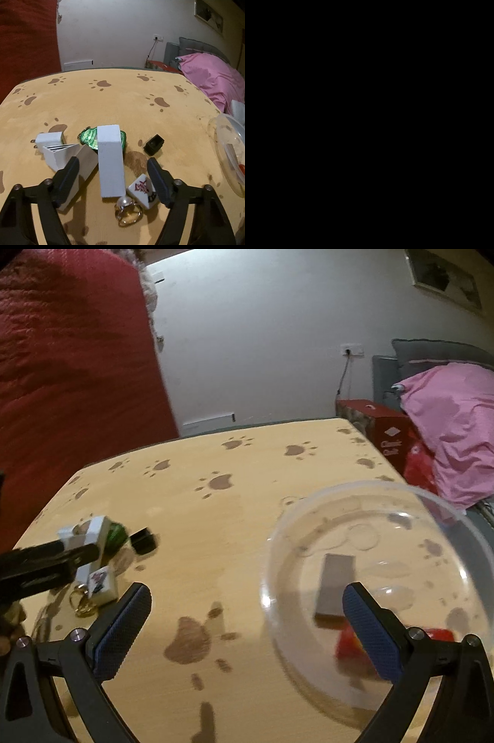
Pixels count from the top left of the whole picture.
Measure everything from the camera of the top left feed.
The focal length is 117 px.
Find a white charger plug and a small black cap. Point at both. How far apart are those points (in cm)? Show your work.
White charger plug: pixel (49, 139), depth ≈ 14.7 cm
Small black cap: pixel (153, 145), depth ≈ 15.9 cm
Offset in the image plane ≈ 14.9 cm
Depth offset = 15.9 - 14.7 = 1.2 cm
Total distance = √(offset in the image plane² + depth offset²) = √(14.9² + 1.2²) = 14.9 cm
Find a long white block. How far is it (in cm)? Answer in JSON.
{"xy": [110, 160], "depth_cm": 13.4}
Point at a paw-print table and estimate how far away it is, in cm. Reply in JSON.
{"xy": [112, 98], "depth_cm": 26.8}
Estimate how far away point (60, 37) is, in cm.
104.7
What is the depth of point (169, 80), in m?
0.38
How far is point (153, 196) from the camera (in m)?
0.11
